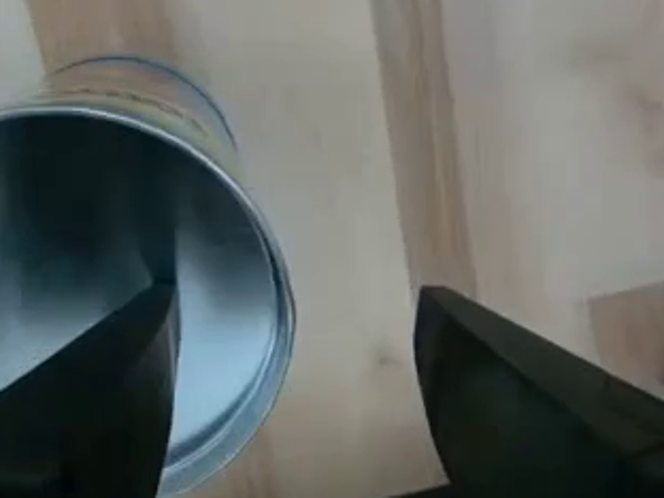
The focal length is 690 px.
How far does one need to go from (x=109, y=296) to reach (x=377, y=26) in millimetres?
108

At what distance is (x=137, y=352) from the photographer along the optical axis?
8.0 cm

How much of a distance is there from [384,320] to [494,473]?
132 mm

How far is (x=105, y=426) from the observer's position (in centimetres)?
6.5

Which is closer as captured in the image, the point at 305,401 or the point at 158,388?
the point at 158,388

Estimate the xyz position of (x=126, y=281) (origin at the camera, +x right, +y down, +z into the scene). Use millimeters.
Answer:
(-36, 6, 119)

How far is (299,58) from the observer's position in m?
0.185

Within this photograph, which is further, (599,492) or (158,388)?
(158,388)

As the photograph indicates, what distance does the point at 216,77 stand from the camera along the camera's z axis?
7.18 inches

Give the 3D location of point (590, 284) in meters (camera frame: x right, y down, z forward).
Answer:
(0.078, 0.010, 0.227)

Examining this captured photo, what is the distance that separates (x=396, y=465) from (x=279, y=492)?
0.129ft

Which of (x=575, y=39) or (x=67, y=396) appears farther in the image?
(x=575, y=39)

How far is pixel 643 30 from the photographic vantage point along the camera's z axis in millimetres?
202

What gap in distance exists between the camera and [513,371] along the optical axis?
81 millimetres

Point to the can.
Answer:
(60, 292)

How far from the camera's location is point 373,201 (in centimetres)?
20.3

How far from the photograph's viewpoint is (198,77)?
181mm

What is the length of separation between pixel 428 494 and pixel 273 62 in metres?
0.152
